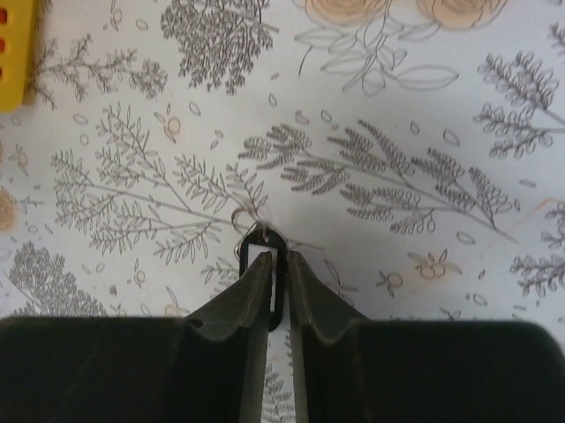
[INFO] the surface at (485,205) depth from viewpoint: 123 mm
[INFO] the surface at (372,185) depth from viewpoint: 137 mm
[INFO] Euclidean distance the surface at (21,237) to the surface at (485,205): 262 mm
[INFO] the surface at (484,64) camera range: 118 mm
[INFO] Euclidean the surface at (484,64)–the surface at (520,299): 84 mm
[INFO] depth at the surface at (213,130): 161 mm
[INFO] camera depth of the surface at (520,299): 123 mm
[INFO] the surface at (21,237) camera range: 222 mm
